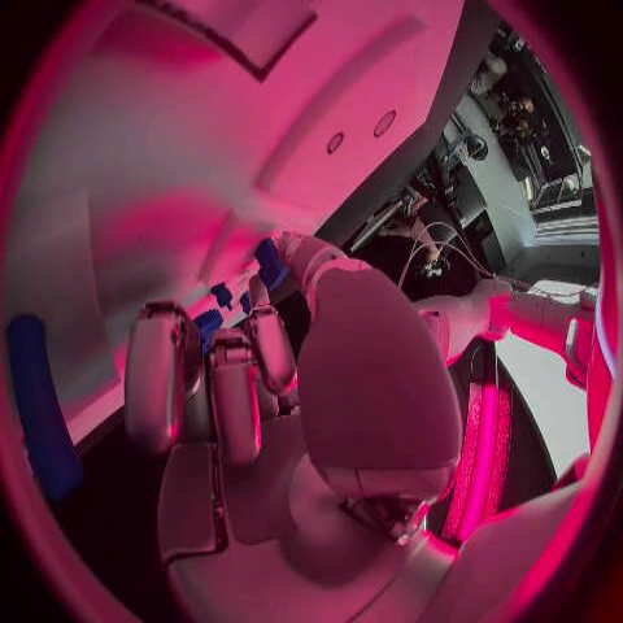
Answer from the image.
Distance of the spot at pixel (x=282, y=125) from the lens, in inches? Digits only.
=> 2.3
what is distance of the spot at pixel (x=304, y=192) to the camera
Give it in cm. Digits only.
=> 11.4
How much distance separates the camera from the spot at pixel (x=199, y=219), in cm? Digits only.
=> 6.9
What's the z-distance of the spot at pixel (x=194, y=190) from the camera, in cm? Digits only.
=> 5.5
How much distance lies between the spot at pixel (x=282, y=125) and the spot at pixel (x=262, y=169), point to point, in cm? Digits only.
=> 2.0
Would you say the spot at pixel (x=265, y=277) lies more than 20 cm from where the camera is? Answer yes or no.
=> no
